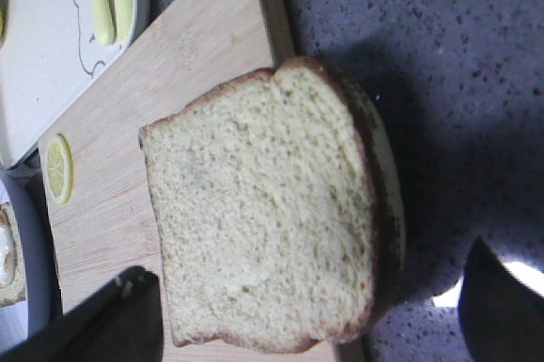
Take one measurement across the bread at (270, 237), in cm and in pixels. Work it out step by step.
True size ≈ 10.9 cm
Endpoints: (244, 76), (289, 351)
Size in the image = √((289 − 244)² + (351 − 76)²) = 279 px
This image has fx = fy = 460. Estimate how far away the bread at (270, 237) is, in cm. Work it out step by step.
Distance = focal length × true size / size in the image = 460 × 10.9 / 279 = 18.0 cm
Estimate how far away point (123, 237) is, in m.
0.318
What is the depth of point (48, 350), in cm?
7.7
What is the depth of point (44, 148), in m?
0.420
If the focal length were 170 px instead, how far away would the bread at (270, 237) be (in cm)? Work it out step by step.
Distance = focal length × true size / size in the image = 170 × 10.9 / 279 = 6.6 cm
